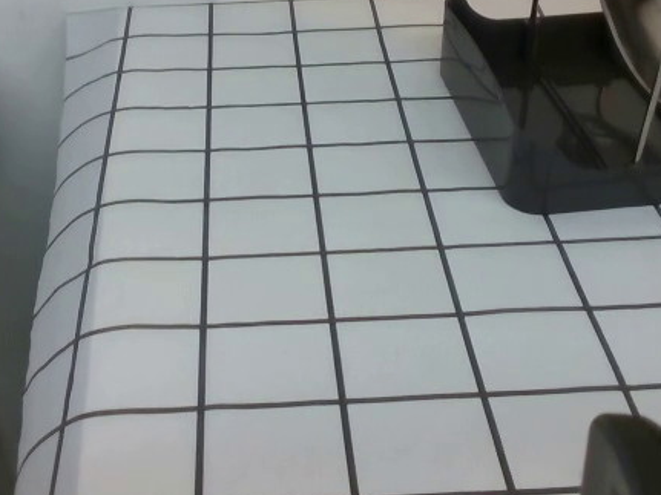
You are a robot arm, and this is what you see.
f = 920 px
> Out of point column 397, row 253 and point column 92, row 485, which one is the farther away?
Point column 397, row 253.
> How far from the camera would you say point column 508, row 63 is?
Estimated at 54.1 centimeters.
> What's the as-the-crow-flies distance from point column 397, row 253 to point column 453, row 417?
It's about 9.0 centimeters.
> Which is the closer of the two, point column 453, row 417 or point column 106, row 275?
It's point column 453, row 417.
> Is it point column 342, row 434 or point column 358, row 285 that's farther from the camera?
Point column 358, row 285.
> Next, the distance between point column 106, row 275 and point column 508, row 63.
About 27.6 centimeters.
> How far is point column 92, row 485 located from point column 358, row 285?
Close to 13.5 centimeters.
